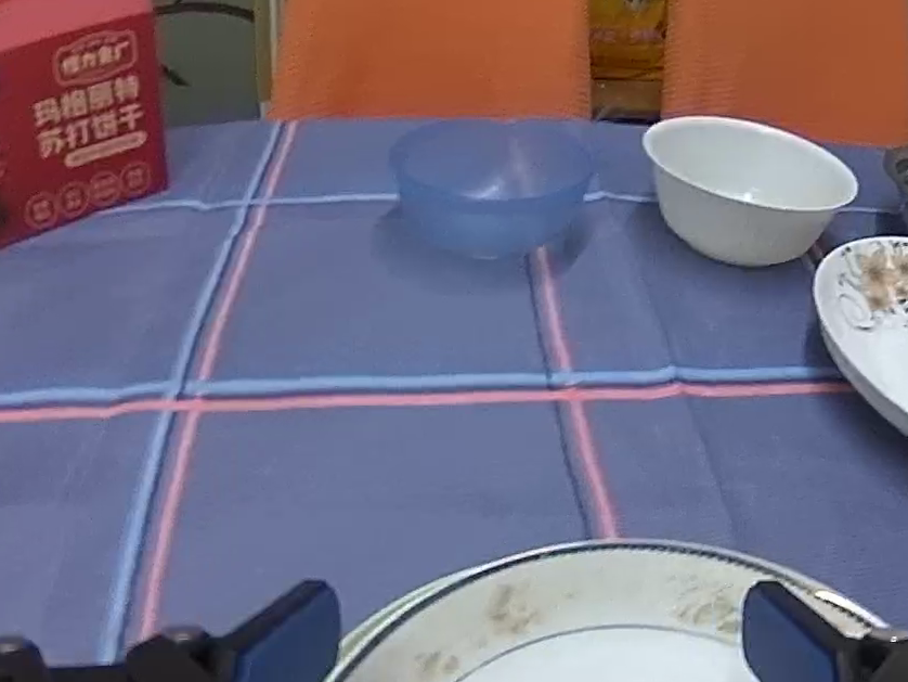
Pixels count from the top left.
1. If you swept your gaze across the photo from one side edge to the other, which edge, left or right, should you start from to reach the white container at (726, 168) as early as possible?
Right
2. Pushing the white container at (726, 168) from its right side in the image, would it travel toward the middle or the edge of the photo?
The middle
